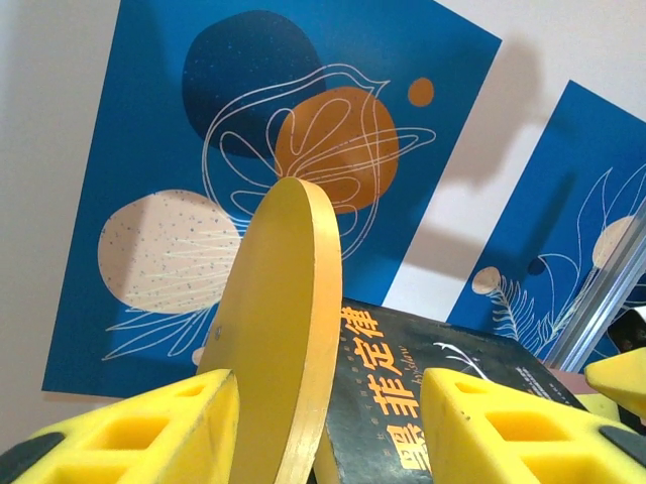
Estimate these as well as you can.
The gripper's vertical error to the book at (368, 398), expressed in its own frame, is 9.1 cm down.
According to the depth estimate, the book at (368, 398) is 20.5 cm from the camera.
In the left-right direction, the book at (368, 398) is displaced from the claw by 2.1 cm right.
